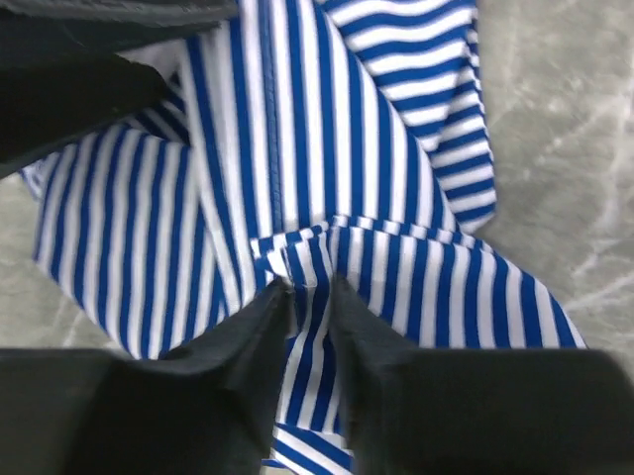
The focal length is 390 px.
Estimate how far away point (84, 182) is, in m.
0.161
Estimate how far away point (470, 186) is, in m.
0.160
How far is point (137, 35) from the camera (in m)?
0.101
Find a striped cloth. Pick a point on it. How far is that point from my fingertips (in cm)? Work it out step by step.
Where the fingertips would meet: at (310, 284), depth ≈ 14.9 cm
Striped cloth: at (313, 147), depth ≈ 14.1 cm
Forward = object depth - fingertip depth = 14.1 - 14.9 = -0.8 cm
Right of the fingertips ≈ 0.1 cm
Down from the fingertips ≈ -5.0 cm
Straight-line distance = √(forward² + right² + down²) = √((-0.8)² + 0.1² + (-5.0)²) = 5.1 cm
